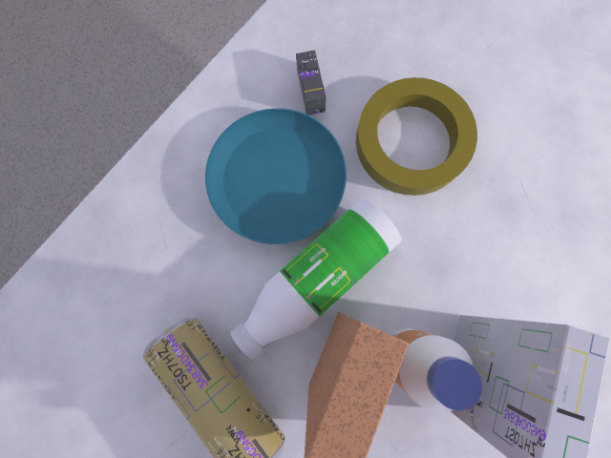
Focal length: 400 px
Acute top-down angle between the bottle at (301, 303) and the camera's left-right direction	42°
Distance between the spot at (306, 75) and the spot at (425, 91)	5 inches
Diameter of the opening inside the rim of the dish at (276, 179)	5 inches
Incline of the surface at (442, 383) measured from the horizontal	0°
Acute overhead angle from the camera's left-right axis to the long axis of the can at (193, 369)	51°
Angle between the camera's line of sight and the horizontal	80°
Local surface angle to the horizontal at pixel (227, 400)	33°
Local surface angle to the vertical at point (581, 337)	90°
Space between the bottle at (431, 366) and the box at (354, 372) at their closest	1 inch
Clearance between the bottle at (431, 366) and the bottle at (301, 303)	2 inches
